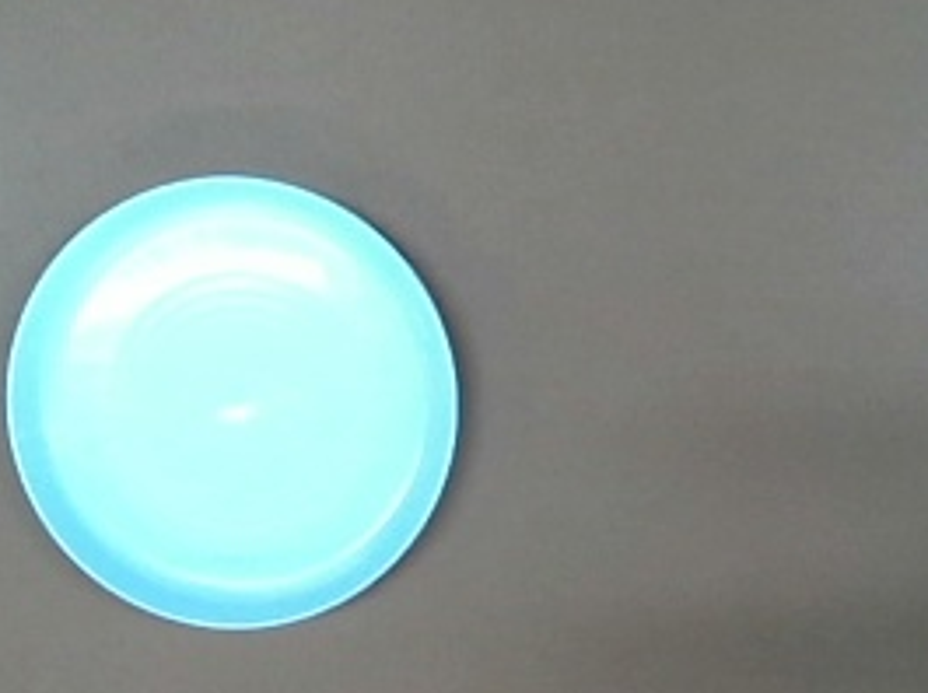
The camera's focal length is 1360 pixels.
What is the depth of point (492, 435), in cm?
57.8
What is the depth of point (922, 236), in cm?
56.5
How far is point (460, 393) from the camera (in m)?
0.575
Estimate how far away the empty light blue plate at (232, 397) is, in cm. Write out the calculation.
Physical span ≈ 18.9 cm
Opposite edges: (5, 402), (460, 402)
Apparent span = 460 − 5 = 455 px
Distance = focal length × physical span ÷ apparent span = 1360 × 18.9 ÷ 455 = 56.5 cm
